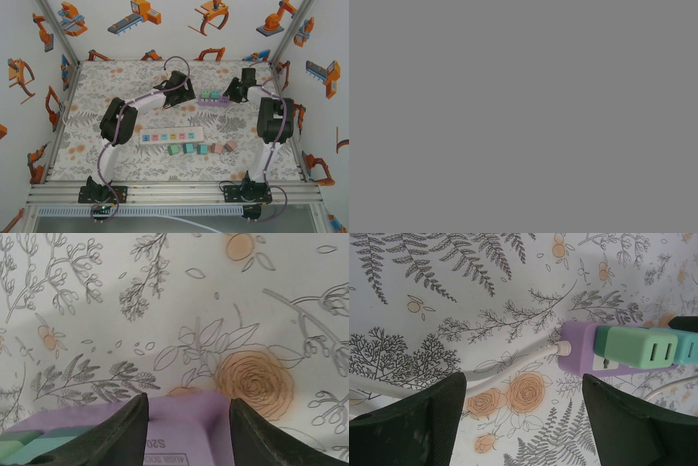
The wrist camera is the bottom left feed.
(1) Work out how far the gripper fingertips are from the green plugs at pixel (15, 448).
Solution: I estimate 11.0 centimeters.
